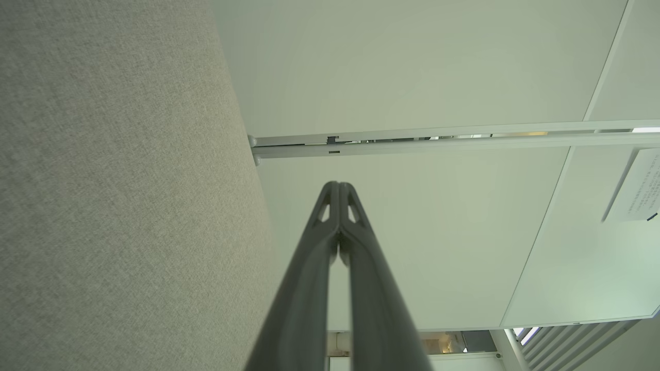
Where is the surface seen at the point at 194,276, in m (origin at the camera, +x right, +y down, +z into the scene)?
(-0.137, 0.101, 0.249)

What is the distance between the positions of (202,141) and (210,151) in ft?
0.061

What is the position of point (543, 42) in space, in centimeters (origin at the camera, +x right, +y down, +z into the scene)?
(50.7, -32.0, 57.3)

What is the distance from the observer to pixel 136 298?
0.182m

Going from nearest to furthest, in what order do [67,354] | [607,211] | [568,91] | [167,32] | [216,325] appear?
[67,354]
[167,32]
[216,325]
[568,91]
[607,211]

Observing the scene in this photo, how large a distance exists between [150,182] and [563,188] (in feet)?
3.454

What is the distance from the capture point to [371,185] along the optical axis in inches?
33.22

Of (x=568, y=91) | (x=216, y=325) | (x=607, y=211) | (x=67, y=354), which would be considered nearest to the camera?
(x=67, y=354)

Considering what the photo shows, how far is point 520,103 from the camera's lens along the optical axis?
0.652 metres

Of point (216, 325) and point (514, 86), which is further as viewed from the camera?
point (514, 86)

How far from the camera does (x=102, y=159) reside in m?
0.160

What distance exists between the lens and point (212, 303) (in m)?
0.276

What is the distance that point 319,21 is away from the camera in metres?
0.630

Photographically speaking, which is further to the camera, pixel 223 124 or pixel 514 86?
pixel 514 86

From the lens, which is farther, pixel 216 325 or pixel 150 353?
pixel 216 325

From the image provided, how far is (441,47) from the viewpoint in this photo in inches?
24.48

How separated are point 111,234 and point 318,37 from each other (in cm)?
64.0

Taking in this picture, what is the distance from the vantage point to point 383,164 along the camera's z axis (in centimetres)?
80.2

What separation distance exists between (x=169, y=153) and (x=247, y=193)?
6.90 inches

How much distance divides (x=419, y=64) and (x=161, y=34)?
0.611 meters

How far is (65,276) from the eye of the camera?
0.447 ft

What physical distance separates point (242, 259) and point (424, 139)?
605 millimetres

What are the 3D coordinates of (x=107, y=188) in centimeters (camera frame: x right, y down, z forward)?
(-14.9, 0.8, 16.3)
